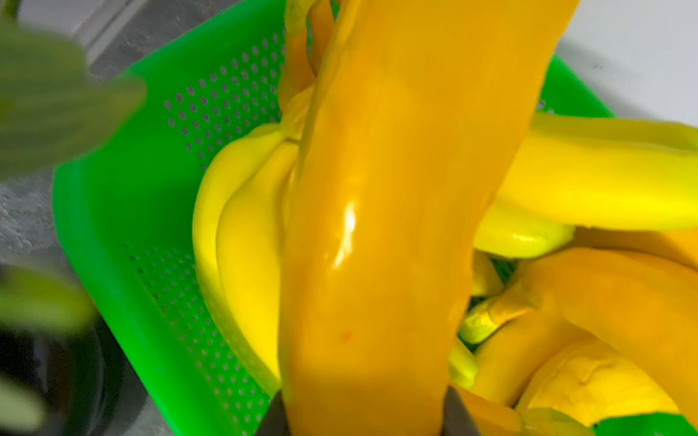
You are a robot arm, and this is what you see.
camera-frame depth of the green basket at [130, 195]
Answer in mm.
Approx. 207 mm
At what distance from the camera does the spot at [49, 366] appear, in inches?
Approx. 6.7 in
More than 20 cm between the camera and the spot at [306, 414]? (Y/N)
N
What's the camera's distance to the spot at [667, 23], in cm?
Approx. 25.4 cm
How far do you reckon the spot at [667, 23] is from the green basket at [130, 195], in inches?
Approx. 13.9 in
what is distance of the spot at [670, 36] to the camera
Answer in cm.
Approx. 25.9 cm
